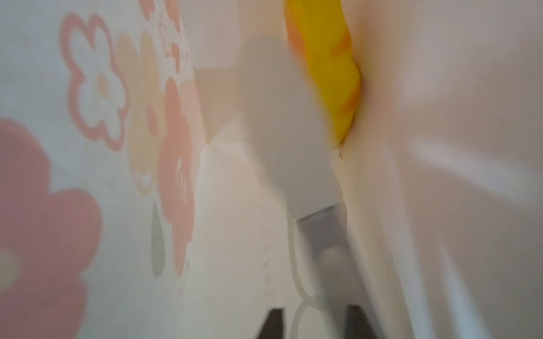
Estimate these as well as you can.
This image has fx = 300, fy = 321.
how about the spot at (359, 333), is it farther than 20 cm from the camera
no
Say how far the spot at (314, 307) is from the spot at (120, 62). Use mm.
153
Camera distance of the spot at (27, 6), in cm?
7.3
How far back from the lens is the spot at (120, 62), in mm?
119
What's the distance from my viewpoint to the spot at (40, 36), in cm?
7.7
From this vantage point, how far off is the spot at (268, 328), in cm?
8.5
